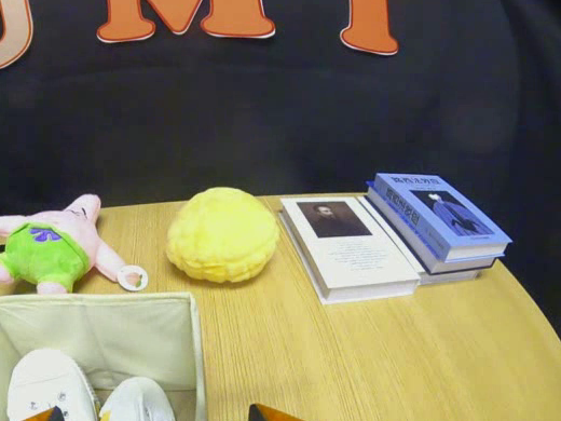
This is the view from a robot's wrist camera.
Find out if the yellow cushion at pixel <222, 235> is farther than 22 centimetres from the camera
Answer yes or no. Yes
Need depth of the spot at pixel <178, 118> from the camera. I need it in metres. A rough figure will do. From where the picture was taken, the spot at pixel <178, 118> is about 0.75 metres away.
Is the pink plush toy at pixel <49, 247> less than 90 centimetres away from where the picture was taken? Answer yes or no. Yes
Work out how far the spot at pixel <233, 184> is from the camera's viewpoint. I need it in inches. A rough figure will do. The camera sees the spot at pixel <233, 184> at a depth of 34 inches.
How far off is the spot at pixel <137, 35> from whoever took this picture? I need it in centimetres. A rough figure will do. The depth of the spot at pixel <137, 35> is 63 centimetres.
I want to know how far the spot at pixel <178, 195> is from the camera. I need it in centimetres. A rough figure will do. Seen from the camera, the spot at pixel <178, 195> lies at a depth of 85 centimetres.
